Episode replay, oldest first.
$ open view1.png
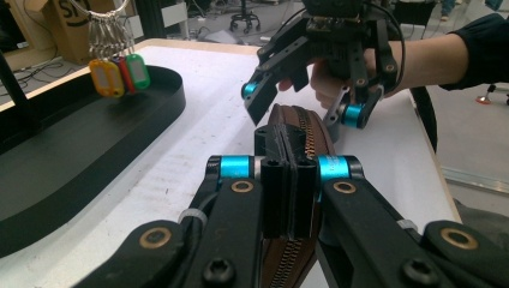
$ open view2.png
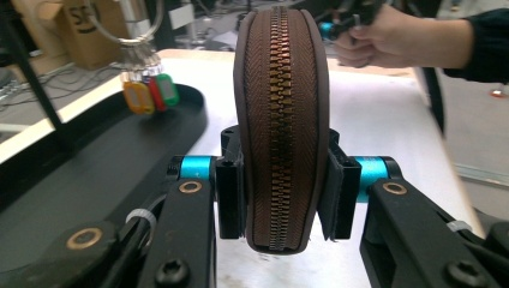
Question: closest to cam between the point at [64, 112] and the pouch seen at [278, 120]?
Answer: the pouch seen at [278, 120]

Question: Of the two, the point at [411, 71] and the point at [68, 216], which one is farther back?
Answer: the point at [411, 71]

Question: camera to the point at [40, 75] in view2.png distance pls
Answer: approximately 215 centimetres

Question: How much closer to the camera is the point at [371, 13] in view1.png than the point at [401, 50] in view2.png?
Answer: 10 centimetres

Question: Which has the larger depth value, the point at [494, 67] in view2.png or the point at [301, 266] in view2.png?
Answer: the point at [494, 67] in view2.png

